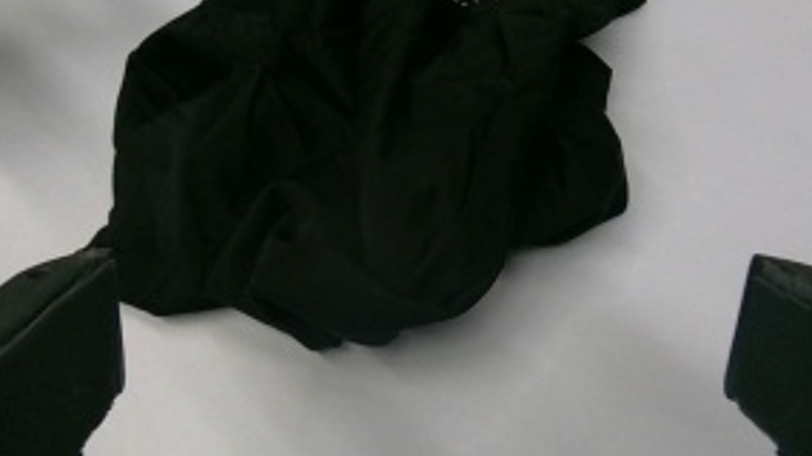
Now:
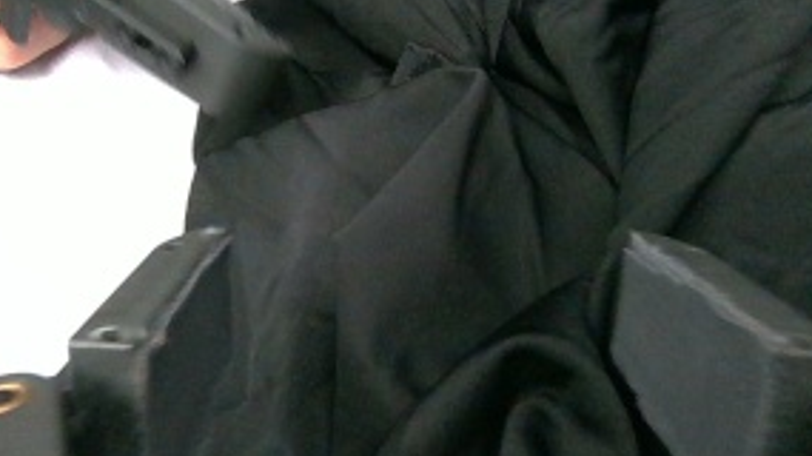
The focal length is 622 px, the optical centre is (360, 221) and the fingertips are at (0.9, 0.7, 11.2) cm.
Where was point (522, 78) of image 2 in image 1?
[290, 69]
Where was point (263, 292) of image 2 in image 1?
[162, 196]
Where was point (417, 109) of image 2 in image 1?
[227, 90]
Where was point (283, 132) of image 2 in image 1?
[165, 116]
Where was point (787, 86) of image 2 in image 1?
[420, 51]
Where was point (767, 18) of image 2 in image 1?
[405, 15]
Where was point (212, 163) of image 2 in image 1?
[126, 141]
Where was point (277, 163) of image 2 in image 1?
[163, 132]
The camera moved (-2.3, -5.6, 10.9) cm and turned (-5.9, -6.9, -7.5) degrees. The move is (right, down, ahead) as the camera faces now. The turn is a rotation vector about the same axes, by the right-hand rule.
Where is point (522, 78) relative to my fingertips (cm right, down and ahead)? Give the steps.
Same point in image 1: (290, 69)
Lens distortion: small
Without the rotation = (290, 69) rotated by (5.9, 6.9, 7.5) degrees = (389, -3)
Shift in x = 389 - 522 = -133 px
Pixels from centre = 389 - 360 = 29 px
Depth = (focal length * move right - pixels from centre * move ahead) / shift = (622 * (-2.3) - 29 * 10.9) / (-133) = (-1430.6 - 316.1) / (-133) = -1746.7 / (-133) = 13.1 cm
Right of the camera = (x - centre x) * depth / focal length = (522 - 360) * 13.1 / 622 = 3.4 cm
Down from the camera = (y - centre y) * depth / focal length = (78 - 221) * 13.1 / 622 = -3.0 cm
Offset = (right, down, depth) - fingertips = (3.4, -3.0, 13.1) - (0.9, 0.7, 11.2) = (2.5, -3.7, 1.9) cm
Between the fingers? no
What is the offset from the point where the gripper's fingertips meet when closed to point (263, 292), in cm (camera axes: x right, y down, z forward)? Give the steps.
Same point in image 1: (162, 196)
Lens distortion: small
Without the rotation = (162, 196) rotated by (5.9, 6.9, 7.5) degrees = (249, 113)
Shift in y = 113 - 292 = -179 px
Pixels from centre = 113 - 221 = -108 px
Depth = (focal length * move down - pixels from centre * move ahead) / shift = (622 * (-5.6) - (-108) * 10.9) / (-179) = (-3483.2 - (-1177.2)) / (-179) = -2306 / (-179) = 12.9 cm
Right of the camera = (x - centre x) * depth / focal length = (263 - 360) * 12.9 / 622 = -2.0 cm
Down from the camera = (y - centre y) * depth / focal length = (292 - 221) * 12.9 / 622 = 1.5 cm
Offset = (right, down, depth) - fingertips = (-2.0, 1.5, 12.9) - (0.9, 0.7, 11.2) = (-2.9, 0.8, 1.7) cm
Between the fingers? maybe
